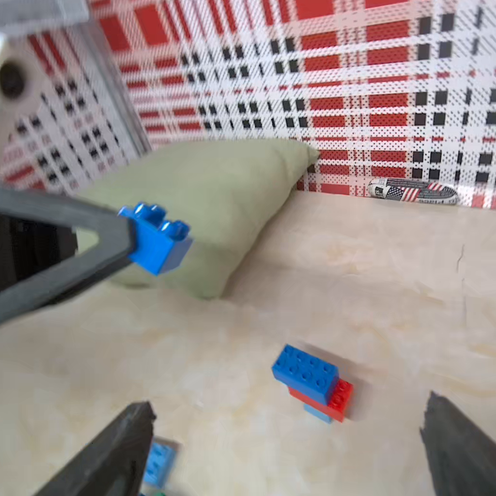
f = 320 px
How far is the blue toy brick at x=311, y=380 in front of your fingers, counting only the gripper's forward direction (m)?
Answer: Approx. 0.175 m.
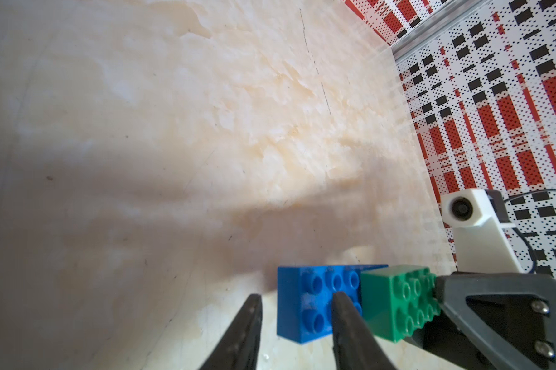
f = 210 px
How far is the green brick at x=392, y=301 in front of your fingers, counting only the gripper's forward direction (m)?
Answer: Approx. 0.012 m.
